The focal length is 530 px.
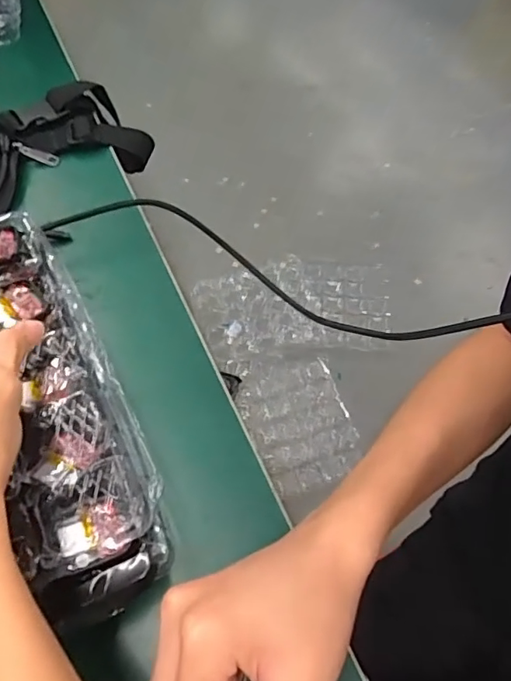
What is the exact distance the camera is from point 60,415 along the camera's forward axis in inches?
12.97

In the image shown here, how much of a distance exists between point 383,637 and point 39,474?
337mm

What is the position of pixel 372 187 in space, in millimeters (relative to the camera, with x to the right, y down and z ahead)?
(313, -410, 1431)

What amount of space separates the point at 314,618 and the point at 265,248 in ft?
3.628

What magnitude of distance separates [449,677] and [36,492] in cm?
38.3

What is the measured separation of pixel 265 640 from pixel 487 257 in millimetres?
1219

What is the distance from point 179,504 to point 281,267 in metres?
0.990

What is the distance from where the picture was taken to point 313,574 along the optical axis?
0.902 ft

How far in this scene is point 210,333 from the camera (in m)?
1.218

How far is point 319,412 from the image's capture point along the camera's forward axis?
114.0 cm

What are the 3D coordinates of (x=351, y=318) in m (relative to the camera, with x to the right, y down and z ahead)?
(0.226, -0.052, 1.258)

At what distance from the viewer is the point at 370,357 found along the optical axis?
120.1cm

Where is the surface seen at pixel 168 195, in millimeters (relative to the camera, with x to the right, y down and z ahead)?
(-220, -367, 1356)

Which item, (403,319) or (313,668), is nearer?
(313,668)

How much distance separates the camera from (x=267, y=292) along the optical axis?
1.273m

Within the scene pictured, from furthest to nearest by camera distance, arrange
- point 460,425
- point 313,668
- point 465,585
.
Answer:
point 465,585 > point 460,425 > point 313,668

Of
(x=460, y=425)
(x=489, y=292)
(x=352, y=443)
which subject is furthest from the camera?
(x=489, y=292)

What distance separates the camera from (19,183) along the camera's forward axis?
49.9 cm

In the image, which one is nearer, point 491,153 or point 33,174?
point 33,174

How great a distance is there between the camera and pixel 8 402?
0.891ft

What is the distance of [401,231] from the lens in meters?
1.346

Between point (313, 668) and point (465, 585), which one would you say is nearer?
point (313, 668)

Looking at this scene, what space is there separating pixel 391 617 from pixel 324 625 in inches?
10.29
